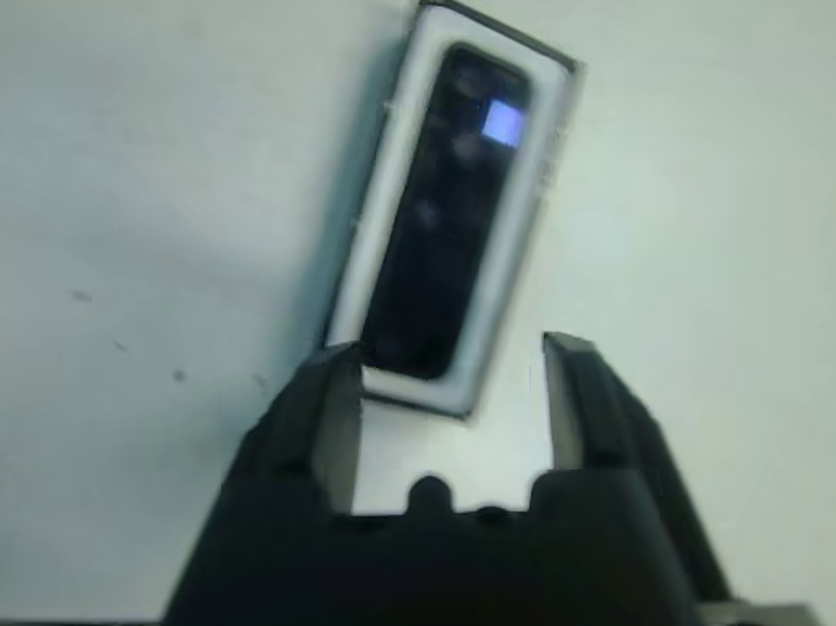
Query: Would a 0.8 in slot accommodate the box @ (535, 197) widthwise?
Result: no
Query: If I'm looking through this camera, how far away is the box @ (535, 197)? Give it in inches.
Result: 5.1 in
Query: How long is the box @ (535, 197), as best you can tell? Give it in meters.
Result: 0.103 m
